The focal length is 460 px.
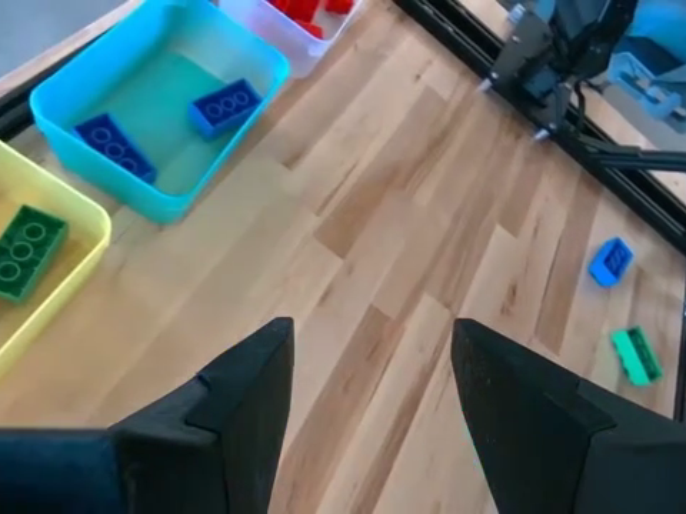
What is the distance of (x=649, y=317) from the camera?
24.26 inches

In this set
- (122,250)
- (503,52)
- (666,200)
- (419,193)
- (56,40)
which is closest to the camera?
(122,250)

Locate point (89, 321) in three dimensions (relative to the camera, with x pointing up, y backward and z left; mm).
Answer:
(-47, -333, 185)

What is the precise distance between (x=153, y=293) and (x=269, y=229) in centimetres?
11.6

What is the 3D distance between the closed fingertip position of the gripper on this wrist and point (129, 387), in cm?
28.4

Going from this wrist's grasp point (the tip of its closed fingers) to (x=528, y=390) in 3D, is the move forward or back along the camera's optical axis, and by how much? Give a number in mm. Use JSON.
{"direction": "back", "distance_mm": 35}

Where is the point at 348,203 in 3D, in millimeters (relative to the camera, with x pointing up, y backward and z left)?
(54, -472, -5)

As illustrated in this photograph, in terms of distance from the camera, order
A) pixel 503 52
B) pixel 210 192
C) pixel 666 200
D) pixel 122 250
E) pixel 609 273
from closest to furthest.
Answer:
pixel 122 250 → pixel 210 192 → pixel 609 273 → pixel 503 52 → pixel 666 200

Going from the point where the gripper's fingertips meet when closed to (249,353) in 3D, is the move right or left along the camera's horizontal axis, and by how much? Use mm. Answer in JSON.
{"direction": "left", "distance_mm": 26}

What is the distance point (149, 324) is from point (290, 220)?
0.157m

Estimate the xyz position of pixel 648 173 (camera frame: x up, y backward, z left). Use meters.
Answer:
(0.128, -0.707, -0.466)

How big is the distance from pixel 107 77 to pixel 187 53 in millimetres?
92

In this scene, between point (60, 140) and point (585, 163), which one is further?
point (585, 163)

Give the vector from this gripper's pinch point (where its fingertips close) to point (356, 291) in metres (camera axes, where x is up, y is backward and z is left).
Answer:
(-0.013, -0.329, -0.003)

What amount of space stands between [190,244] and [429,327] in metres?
0.239

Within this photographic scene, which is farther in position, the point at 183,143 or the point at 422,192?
the point at 422,192

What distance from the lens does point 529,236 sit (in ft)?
1.878

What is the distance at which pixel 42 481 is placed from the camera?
3.5 centimetres

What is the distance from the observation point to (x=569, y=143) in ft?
2.171

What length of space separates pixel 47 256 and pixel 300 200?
0.713 feet

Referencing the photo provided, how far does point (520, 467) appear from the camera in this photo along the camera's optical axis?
0.077m

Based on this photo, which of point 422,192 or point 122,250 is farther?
point 422,192

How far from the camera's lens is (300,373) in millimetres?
387

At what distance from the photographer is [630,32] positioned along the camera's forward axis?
0.591 m

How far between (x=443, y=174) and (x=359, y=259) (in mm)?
170

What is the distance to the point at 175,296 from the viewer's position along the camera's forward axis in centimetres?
36.6

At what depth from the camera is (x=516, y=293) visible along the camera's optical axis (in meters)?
0.528
